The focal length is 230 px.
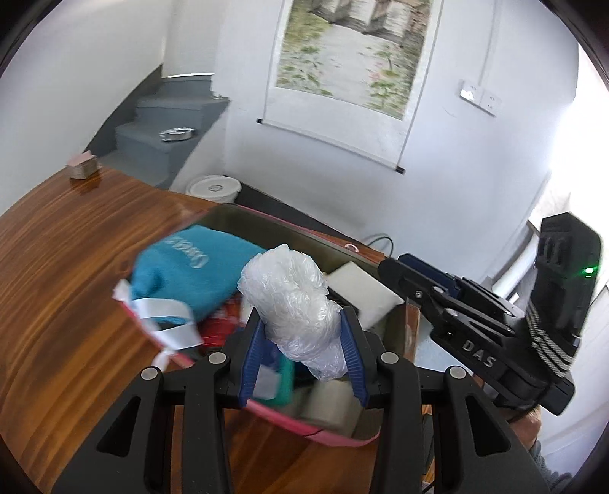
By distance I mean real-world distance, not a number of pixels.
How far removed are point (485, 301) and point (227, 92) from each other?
1526 millimetres

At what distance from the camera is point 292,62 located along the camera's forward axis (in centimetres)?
84.0

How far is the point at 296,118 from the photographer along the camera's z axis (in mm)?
1023

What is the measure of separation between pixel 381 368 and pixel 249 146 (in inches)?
55.20

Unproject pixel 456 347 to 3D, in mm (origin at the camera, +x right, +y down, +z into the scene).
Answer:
(79, 47, 92)

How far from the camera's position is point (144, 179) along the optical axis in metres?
1.084

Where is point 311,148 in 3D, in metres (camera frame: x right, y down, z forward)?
(0.056, -0.528, 1.083)

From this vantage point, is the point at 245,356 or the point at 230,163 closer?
the point at 245,356

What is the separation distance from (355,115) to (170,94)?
5.073 feet

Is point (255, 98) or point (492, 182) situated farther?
point (255, 98)

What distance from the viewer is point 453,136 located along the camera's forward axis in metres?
0.709

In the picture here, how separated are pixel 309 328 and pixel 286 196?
1288 mm

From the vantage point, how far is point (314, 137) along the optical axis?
1.032 m

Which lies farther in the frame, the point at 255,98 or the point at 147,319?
the point at 255,98

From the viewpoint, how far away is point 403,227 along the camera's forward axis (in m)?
1.063

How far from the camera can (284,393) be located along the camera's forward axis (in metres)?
0.140

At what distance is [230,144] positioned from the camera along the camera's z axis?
1317 millimetres
